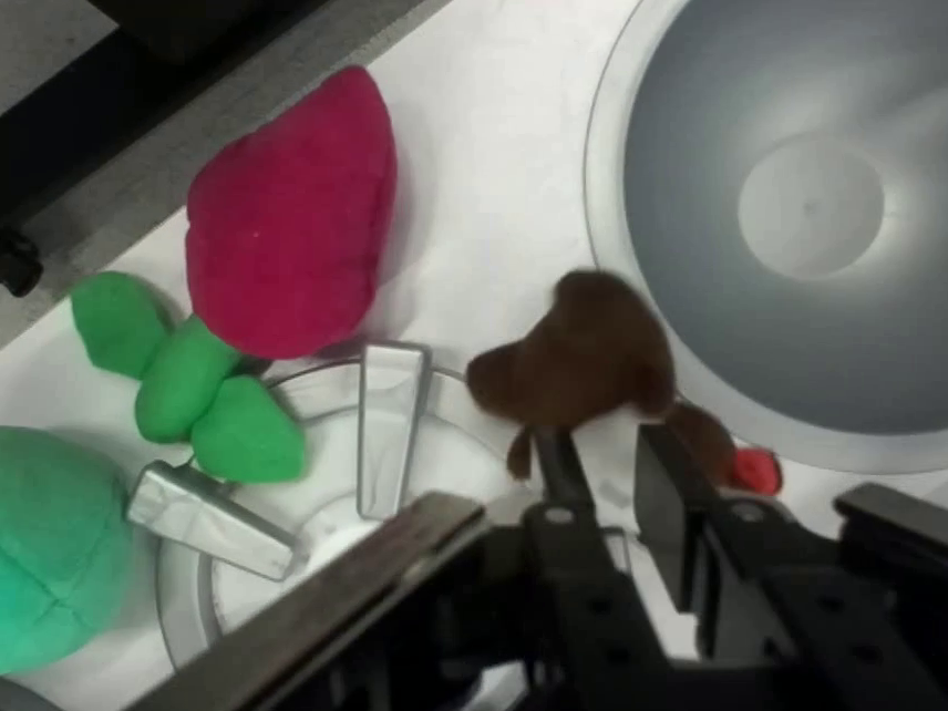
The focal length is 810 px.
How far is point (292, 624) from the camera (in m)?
0.103
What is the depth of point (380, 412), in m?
0.218
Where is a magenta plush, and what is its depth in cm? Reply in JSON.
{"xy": [291, 215], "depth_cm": 19.8}
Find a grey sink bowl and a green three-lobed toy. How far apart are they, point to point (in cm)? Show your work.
Grey sink bowl: at (872, 364), depth ~ 22.9 cm
Green three-lobed toy: at (185, 382), depth ~ 23.2 cm
Gap across the image ~ 19.5 cm
Depth gap = 23.2 - 22.9 = 0.3 cm
Distance = sqrt(gap across the image**2 + depth gap**2) = sqrt(19.5**2 + 0.3**2) = 19.5 cm
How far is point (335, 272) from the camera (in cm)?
20.4
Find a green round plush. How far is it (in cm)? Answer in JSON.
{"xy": [3, 549], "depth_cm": 19.7}
